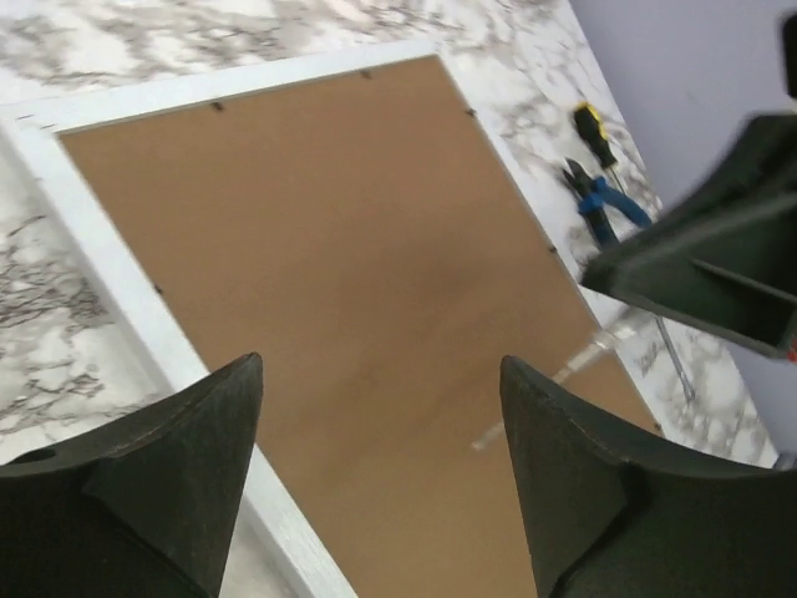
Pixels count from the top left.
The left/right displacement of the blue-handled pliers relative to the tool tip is 21 cm to the right.
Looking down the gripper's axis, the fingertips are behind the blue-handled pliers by 34 cm.
